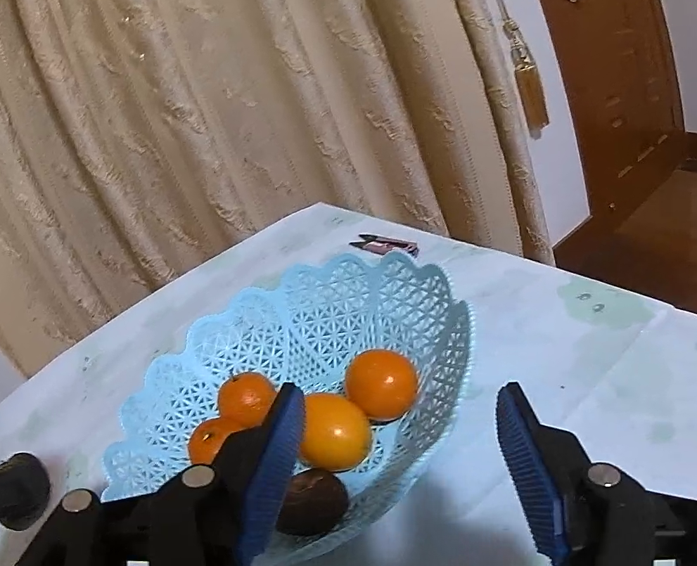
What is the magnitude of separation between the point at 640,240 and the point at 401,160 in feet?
3.928

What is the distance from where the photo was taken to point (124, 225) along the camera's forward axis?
63.3 centimetres

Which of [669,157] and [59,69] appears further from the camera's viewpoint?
[669,157]

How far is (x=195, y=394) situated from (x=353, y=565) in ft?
0.532

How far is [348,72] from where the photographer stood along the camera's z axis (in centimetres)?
77.8

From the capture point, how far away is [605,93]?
50.97 inches

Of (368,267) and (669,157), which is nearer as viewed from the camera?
(368,267)

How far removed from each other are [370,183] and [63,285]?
62.4cm

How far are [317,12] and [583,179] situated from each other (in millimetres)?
1088

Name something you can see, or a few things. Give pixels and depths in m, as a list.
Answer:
- basket (332,316): 0.291 m
- dark fruit (314,503): 0.164 m

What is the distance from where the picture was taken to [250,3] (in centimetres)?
66.4

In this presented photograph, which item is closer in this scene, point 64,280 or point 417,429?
point 417,429

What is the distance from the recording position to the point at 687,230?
1335mm

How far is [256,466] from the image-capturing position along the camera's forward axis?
8.3 centimetres

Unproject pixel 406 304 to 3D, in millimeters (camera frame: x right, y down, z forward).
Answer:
(34, 12, 250)

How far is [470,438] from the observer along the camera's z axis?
0.629 feet

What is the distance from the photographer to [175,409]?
260mm

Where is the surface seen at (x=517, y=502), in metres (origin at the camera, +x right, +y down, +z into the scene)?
(0.068, 0.091, 0.152)
